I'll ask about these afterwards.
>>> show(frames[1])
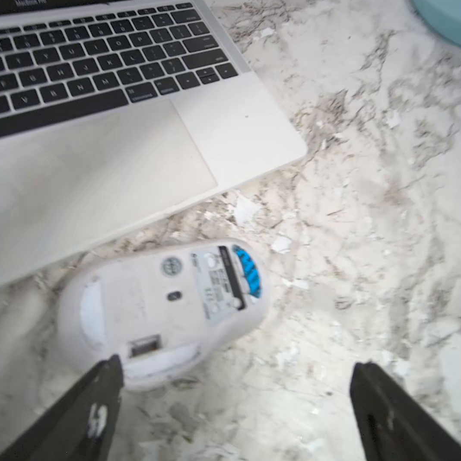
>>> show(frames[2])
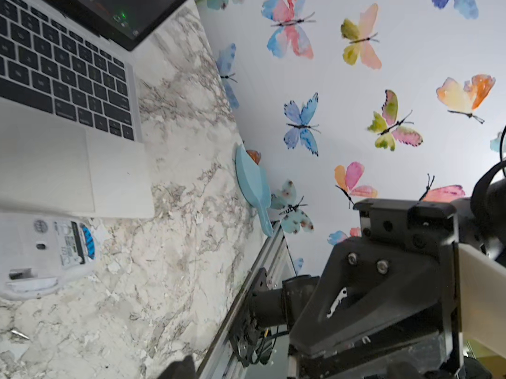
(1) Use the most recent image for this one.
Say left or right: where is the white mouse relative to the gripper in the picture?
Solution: left
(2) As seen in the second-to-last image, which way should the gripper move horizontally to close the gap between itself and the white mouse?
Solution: left
